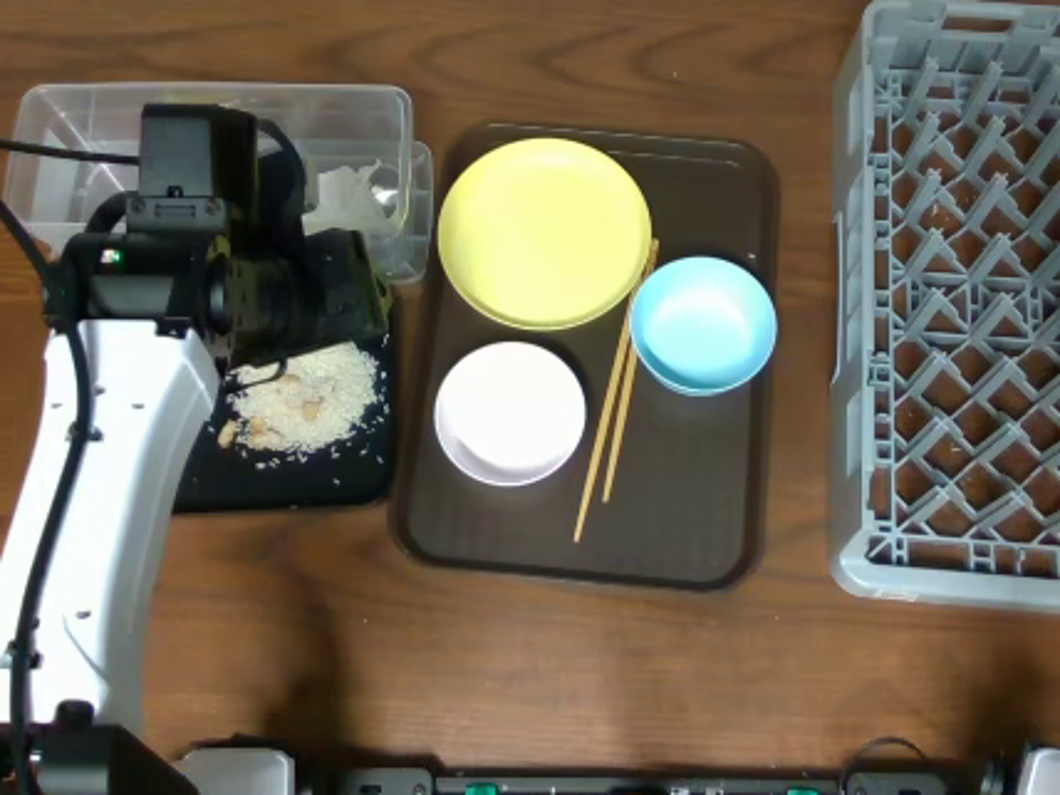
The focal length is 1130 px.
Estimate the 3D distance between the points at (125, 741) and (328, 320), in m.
0.327
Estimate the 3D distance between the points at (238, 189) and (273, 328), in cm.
8.5
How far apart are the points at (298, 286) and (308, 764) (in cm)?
30.9
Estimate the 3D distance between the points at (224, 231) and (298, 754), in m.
0.334
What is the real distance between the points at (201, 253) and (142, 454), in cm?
10.3
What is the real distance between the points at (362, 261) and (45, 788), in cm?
38.5
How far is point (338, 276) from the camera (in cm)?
68.5
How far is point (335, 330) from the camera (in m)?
0.687
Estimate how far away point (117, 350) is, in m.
0.494
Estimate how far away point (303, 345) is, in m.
0.694
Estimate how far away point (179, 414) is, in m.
0.503
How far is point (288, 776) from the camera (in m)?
0.684
